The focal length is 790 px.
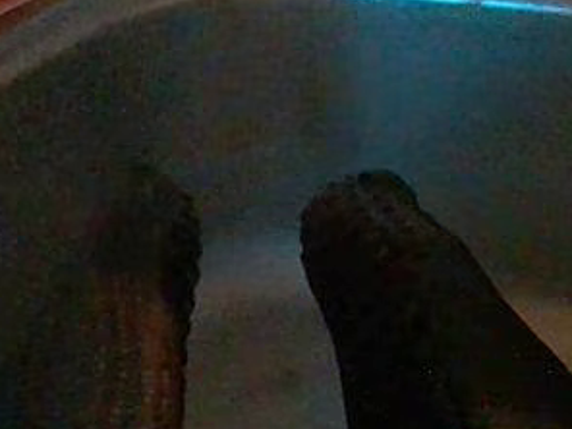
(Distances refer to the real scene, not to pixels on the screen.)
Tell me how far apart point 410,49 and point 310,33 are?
4.4 centimetres

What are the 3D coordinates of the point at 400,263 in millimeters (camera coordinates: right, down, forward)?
(12, 5, 82)

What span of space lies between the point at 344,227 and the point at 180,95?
25.7 cm

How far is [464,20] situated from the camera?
32.8cm

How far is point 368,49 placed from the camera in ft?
1.12

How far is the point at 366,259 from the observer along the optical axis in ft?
0.28

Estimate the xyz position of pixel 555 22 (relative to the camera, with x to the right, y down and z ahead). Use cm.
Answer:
(10.8, -7.8, 32.0)

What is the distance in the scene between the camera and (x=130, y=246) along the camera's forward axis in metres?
0.08

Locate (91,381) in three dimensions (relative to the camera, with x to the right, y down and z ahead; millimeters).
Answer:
(-16, 14, 64)

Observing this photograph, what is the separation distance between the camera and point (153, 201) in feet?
0.31

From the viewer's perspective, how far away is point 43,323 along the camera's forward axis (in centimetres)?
7.2

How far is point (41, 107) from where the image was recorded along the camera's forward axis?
11.28 inches

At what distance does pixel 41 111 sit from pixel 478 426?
253 mm

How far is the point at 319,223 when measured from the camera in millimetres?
98

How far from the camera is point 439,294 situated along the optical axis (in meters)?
0.08

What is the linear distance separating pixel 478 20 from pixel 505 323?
27.5cm
